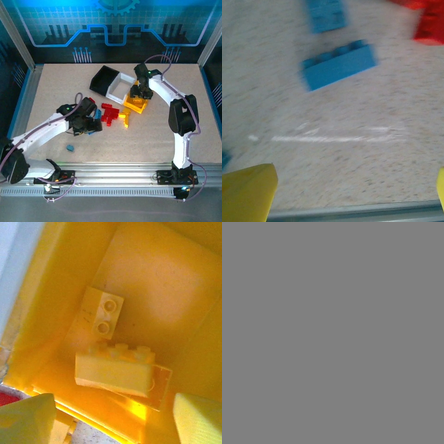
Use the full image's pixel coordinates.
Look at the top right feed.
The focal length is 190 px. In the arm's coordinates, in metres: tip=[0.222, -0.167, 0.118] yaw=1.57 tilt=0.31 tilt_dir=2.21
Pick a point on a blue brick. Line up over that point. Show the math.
Blue brick: pixel (338, 65)
Going straight down, the gripper lands at: (330, 110)
Gap right in the picture ≈ 0.004 m
Gap up in the picture ≈ 0.049 m
Picture right, in the arm's axes = (cos(yaw), sin(yaw)) = (cos(1.57), sin(1.57)) = (0.001, 1.000)
Picture up, in the arm's axes = (-sin(yaw), cos(yaw)) = (-1.000, 0.001)
Move = gap right · picture right + gap up · picture up = 0.004 · (0.001, 1.000) + 0.049 · (-1.000, 0.001) = (-0.049, 0.004) m
Goal = tip + move = (0.222, -0.167) + (-0.049, 0.004) = (0.173, -0.163) m
Distance to move = √((-0.049)² + 0.004²) = 0.049 m
Lined up to begin with (within 0.02 m)? 0.049 ≥ 0.02, so no
